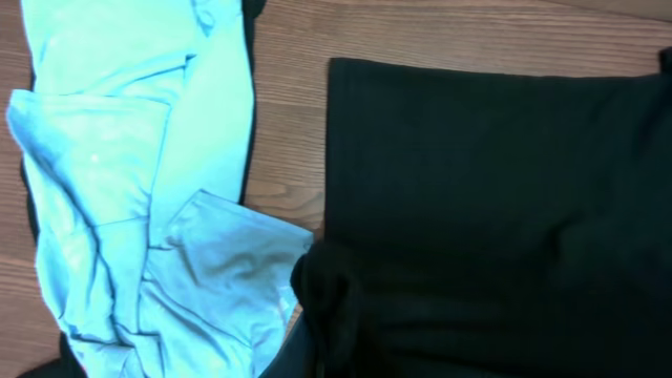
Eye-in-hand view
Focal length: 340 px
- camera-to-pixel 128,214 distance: 34 centimetres
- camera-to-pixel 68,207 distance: 32 centimetres
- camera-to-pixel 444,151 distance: 37 centimetres
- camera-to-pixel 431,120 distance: 37 centimetres
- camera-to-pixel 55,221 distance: 32 centimetres
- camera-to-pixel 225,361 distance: 36 centimetres
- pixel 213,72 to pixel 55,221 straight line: 21 centimetres
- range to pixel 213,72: 35 centimetres
